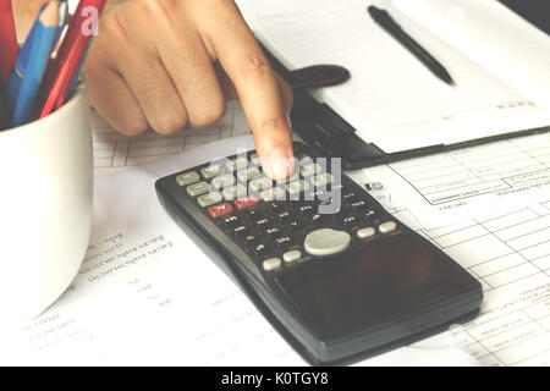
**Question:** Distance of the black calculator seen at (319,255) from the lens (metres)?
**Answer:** 0.444m.

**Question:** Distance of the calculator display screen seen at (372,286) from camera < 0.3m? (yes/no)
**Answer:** No.

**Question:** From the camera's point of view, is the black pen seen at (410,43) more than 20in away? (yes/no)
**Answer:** Yes.

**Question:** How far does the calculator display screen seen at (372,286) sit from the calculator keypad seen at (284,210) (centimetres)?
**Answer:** 6.4cm.

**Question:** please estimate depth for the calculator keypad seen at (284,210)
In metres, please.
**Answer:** 0.470m.

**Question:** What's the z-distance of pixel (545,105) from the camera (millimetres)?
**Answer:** 560mm.

